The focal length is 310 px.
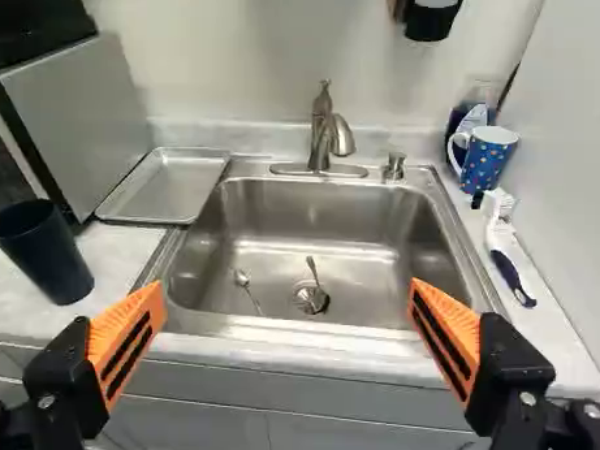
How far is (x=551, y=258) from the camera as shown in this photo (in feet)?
1.709

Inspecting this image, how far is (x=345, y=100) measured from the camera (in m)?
0.764

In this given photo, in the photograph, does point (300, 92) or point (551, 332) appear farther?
point (300, 92)

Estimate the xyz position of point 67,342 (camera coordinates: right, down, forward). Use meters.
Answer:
(-0.089, 0.045, 0.113)

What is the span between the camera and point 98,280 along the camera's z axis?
1.683 feet

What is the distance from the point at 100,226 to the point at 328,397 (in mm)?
539

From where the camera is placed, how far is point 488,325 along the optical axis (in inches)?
5.16

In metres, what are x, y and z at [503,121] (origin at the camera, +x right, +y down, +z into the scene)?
(0.446, -0.228, 0.685)

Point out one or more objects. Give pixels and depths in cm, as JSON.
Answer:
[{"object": "tray", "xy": [165, 187], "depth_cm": 72.2}]

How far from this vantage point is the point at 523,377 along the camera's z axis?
0.110 meters

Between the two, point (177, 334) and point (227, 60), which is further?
point (227, 60)

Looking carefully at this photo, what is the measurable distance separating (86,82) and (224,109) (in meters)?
0.322

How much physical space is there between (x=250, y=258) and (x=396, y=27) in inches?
24.95

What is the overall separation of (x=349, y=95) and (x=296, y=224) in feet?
1.149

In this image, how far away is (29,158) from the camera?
0.447 meters

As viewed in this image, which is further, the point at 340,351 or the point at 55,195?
the point at 55,195

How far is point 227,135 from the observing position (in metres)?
0.814

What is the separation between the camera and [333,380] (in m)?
0.447
